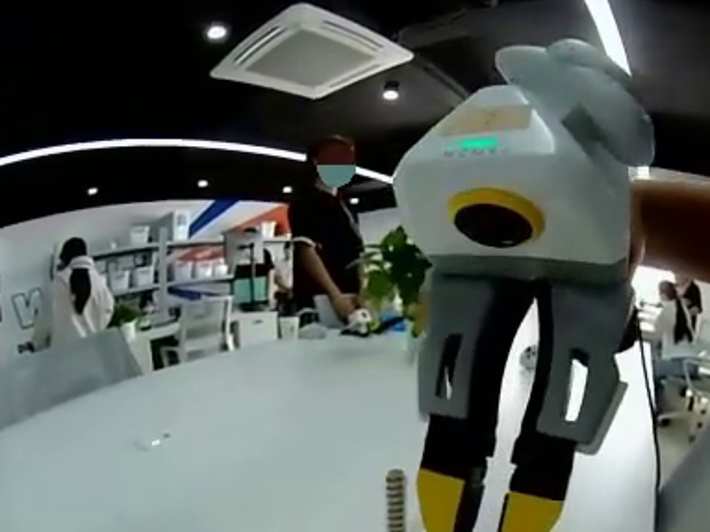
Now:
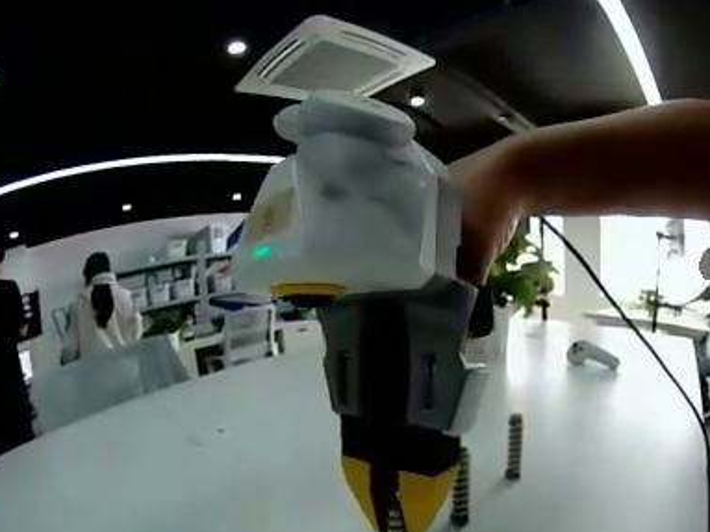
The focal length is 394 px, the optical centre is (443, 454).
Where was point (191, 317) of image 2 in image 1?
[151, 306]
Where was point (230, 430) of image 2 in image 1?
[175, 435]
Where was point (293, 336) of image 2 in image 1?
[248, 328]
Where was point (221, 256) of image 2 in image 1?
[183, 243]
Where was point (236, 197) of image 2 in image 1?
[201, 184]
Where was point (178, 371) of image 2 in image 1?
[131, 363]
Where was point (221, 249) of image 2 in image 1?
[183, 236]
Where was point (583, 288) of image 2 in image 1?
hidden
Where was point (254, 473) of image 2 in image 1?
[196, 484]
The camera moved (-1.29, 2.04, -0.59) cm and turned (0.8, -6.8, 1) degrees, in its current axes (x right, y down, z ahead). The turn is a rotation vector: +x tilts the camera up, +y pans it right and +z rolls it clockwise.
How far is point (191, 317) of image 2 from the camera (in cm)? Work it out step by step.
Same point in image 1: (151, 306)
Lens distortion: too large to triangulate
Depth ≈ 347.7 cm
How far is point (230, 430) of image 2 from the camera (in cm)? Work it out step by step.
Same point in image 1: (175, 435)
Lens distortion: too large to triangulate
Depth ≈ 50.9 cm
